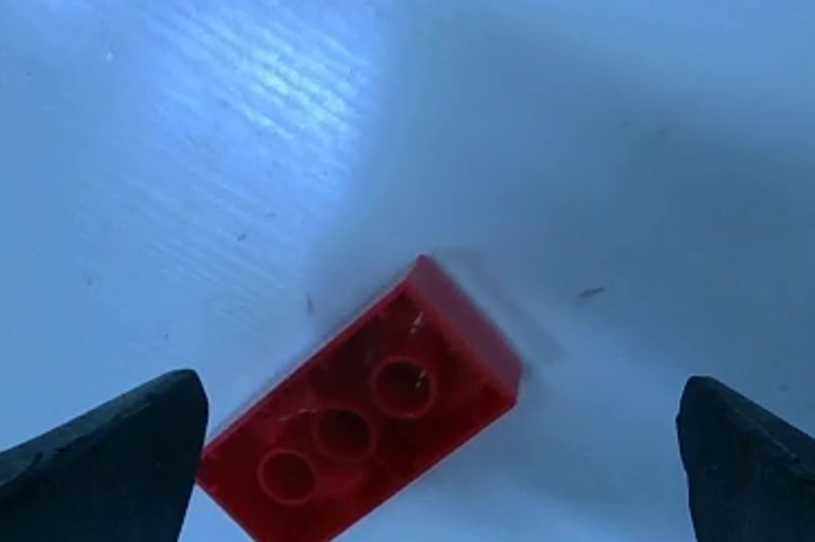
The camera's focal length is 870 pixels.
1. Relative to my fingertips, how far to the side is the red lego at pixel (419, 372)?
5 millimeters to the left.
